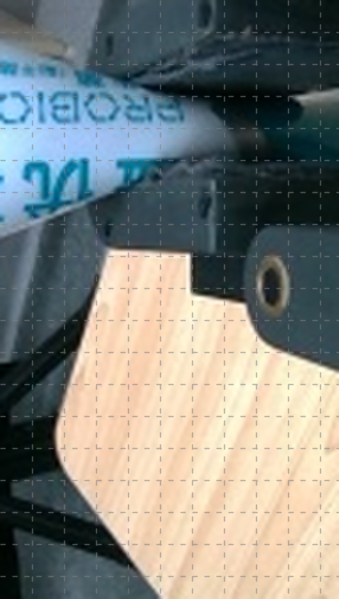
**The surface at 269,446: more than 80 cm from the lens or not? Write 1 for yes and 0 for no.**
0

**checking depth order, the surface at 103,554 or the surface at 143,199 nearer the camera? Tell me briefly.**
Should be the surface at 143,199.

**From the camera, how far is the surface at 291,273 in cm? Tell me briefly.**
Around 6.9 cm.

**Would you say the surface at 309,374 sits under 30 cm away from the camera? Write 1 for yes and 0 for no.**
0

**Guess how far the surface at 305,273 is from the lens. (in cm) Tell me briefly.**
Its depth is about 6.8 cm.

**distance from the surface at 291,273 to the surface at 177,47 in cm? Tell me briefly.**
My estimate is 2.8 cm.

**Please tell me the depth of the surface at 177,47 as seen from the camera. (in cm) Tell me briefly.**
About 7.9 cm.

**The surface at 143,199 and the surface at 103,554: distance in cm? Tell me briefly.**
Approximately 145.6 cm.

